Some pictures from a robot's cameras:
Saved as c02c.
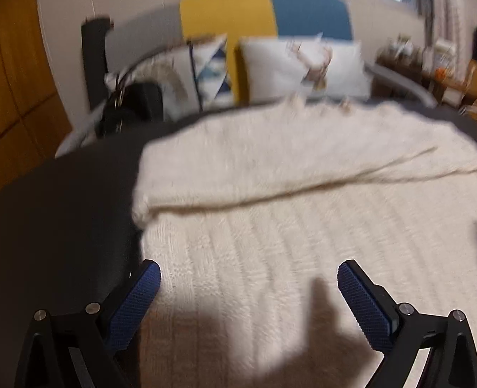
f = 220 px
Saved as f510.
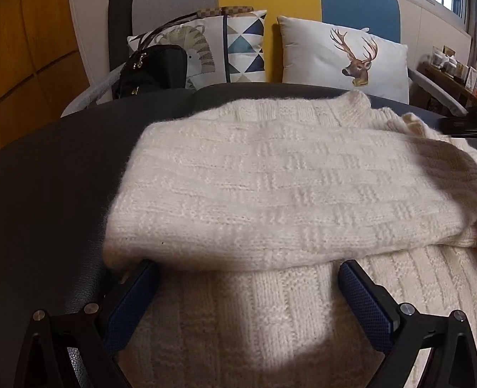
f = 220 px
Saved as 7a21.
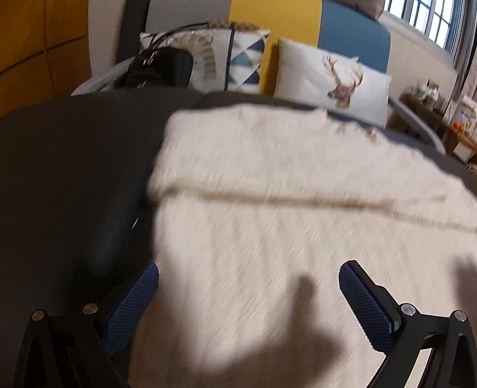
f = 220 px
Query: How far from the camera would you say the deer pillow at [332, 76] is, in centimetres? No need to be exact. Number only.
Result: 67
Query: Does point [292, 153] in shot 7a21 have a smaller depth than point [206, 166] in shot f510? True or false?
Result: False
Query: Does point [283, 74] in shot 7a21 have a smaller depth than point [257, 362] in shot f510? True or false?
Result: False
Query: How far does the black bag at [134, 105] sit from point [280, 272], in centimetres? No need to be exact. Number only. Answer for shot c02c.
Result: 71
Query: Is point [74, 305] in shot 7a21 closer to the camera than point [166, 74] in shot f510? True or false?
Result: True
